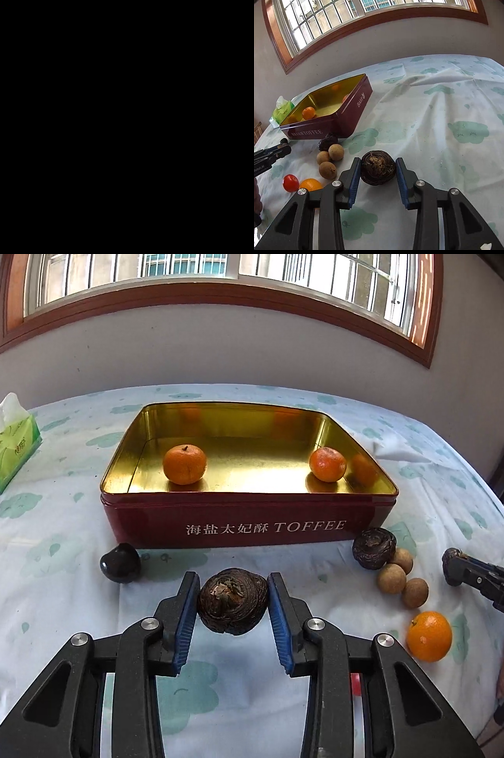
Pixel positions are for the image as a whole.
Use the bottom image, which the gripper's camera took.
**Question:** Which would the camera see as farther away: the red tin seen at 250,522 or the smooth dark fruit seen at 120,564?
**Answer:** the red tin

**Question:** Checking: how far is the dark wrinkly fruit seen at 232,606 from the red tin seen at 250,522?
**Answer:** roughly 7 centimetres

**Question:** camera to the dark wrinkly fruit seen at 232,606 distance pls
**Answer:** roughly 10 centimetres

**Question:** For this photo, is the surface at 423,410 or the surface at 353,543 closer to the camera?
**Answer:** the surface at 353,543

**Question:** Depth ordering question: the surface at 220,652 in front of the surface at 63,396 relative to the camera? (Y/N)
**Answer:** Y

